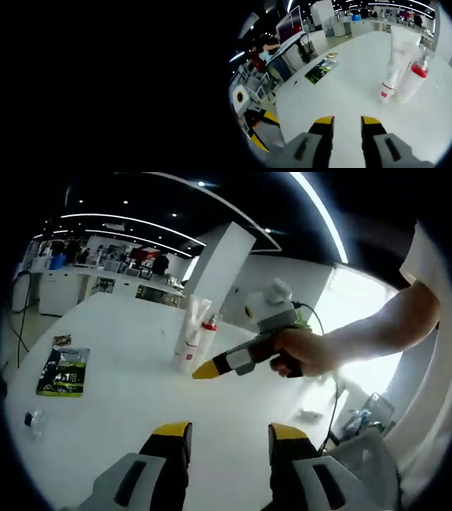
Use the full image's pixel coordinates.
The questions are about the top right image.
From the lens, the table at (345, 95) is about 23.5 centimetres away.
As far as I can tell, the bottles at (411, 82) are 10.2 centimetres from the camera.
In this photo, of the point at (295, 116) and the point at (347, 19), the one closer to the camera is the point at (295, 116).
The depth at the point at (353, 35) is 253.1 centimetres.
From the viewpoint of this photo, the point at (384, 86) is 14.3 centimetres away.
Seen from the camera, the point at (353, 31) lies at a depth of 237.4 centimetres.
As far as I can tell, the point at (292, 70) is 147.5 centimetres from the camera.
The distance between the camera and the point at (349, 131) comes out to 16.5 centimetres.
